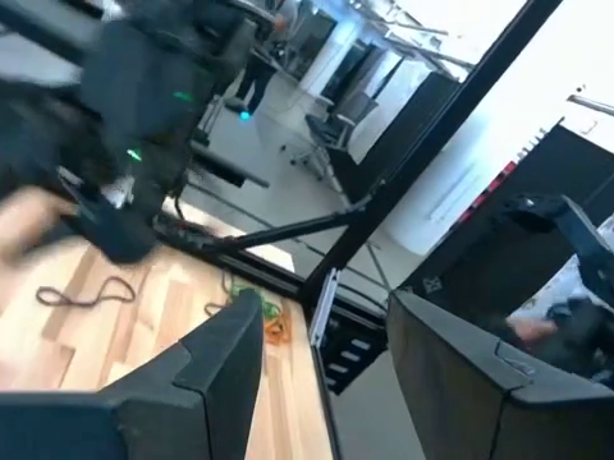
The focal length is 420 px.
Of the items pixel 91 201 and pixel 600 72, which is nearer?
pixel 91 201

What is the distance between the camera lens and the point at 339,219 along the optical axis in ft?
2.480

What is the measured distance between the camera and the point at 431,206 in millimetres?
4361

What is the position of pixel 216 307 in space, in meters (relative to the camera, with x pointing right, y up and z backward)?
(-0.148, -0.127, -0.673)

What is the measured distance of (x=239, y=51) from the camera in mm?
320

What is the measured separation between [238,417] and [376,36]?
5497mm

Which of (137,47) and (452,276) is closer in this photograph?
(137,47)

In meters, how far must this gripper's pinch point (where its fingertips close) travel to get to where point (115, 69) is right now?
0.224

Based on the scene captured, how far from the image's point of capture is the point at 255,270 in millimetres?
799

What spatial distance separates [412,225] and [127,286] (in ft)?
13.495

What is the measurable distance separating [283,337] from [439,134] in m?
0.432

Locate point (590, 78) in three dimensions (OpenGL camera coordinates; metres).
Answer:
(2.581, 1.382, -3.873)

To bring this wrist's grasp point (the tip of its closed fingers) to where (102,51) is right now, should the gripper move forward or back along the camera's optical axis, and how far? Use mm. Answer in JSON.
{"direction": "forward", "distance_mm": 139}

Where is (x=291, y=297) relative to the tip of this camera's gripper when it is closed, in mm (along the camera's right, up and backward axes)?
(-38, -114, -719)

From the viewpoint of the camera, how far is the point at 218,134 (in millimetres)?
1158

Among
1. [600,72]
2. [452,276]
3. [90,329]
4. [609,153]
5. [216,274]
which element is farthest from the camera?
[600,72]

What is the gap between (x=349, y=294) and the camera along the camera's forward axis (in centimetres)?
102.6

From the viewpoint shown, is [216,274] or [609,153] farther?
[609,153]

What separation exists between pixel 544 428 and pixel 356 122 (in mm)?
4990

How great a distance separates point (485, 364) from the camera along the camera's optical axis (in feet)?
0.220

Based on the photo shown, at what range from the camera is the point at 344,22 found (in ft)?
16.305

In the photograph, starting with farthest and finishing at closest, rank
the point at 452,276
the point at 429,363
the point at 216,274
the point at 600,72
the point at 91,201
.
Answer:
the point at 600,72 > the point at 452,276 > the point at 216,274 > the point at 91,201 > the point at 429,363

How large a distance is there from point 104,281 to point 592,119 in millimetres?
4652

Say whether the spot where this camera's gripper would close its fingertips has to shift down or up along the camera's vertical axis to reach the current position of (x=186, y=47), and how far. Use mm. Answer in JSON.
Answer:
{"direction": "up", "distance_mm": 141}

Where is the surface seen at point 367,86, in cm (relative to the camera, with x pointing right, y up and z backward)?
(72.5, 172.7, -502.3)

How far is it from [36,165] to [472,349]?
0.977 feet

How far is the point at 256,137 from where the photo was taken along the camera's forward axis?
1.376 m
